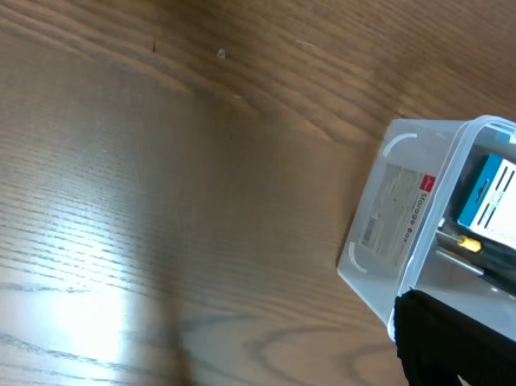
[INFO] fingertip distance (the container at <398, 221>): 0.26 meters.
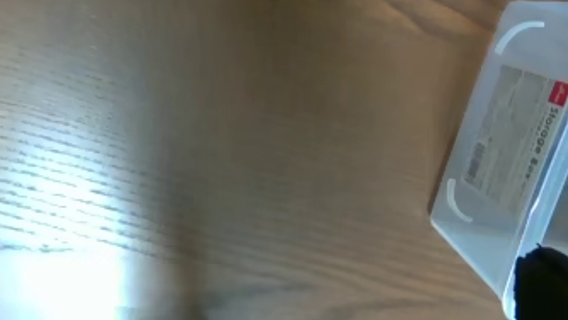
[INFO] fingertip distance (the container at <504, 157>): 0.28 meters.
